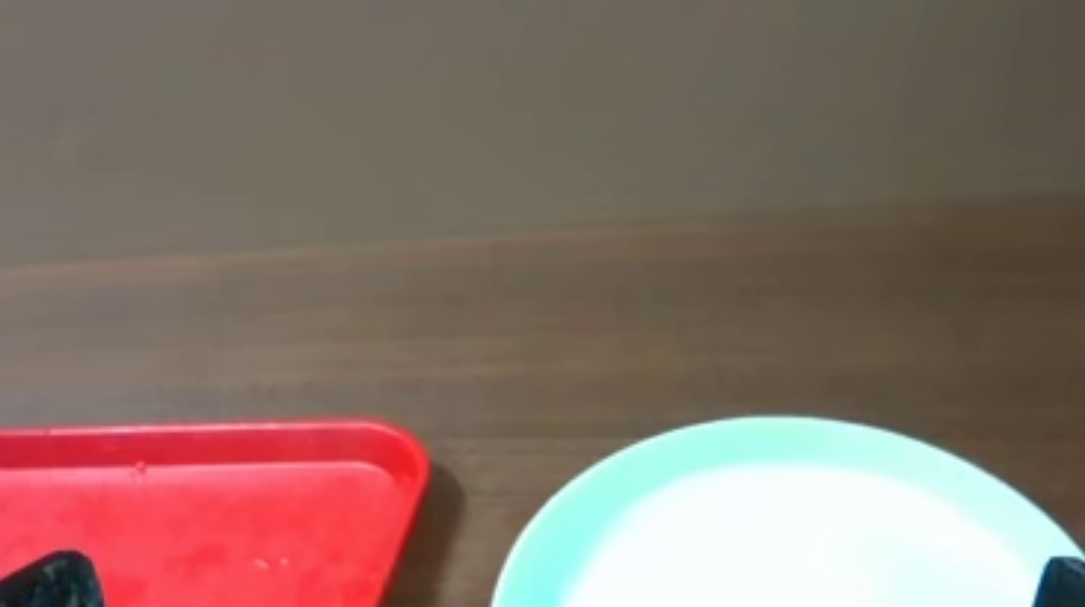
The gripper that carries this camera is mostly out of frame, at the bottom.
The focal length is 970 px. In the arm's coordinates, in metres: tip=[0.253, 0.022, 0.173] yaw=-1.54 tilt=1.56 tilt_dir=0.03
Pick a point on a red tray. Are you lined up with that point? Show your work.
Red tray: at (13, 504)
Where the gripper would land if it went straight down: below the image
Error right in the image ~ -0.276 m
Error up in the image ~ 0.266 m
Image right, in the arm's axes = (cos(yaw), sin(yaw)) = (cos(-1.54), sin(-1.54)) = (0.031, -1.000)
Image up, in the arm's axes = (-sin(yaw), cos(yaw)) = (1.000, 0.031)
Move = error right * image right + error up * image up = -0.276 * (0.031, -1.000) + 0.266 * (1.000, 0.031) = (0.257, 0.284) m
Goal = tip + move = (0.253, 0.022) + (0.257, 0.284) = (0.510, 0.306) m
Distance to move = sqrt(0.257**2 + 0.284**2) = 0.383 m
Lined up (within 0.02 m)? 0.383 >= 0.02, so no
